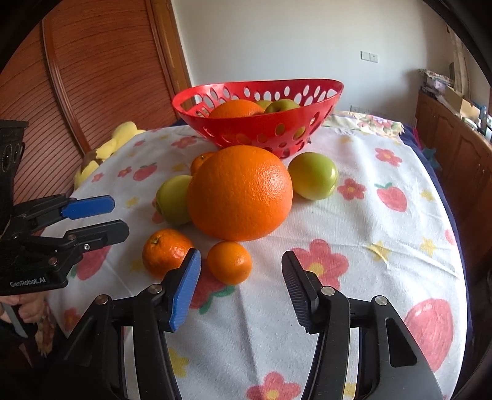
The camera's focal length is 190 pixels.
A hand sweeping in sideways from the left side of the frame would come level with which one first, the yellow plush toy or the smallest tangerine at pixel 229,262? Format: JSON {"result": "the yellow plush toy"}
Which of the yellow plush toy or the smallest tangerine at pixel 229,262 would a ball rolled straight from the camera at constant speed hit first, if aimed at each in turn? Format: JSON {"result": "the smallest tangerine"}
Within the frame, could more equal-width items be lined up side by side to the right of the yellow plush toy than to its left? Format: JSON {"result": "yes"}
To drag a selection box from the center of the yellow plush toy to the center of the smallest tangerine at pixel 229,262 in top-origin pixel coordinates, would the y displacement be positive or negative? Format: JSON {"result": "positive"}
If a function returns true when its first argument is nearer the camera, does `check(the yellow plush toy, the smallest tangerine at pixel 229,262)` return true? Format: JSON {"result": "no"}
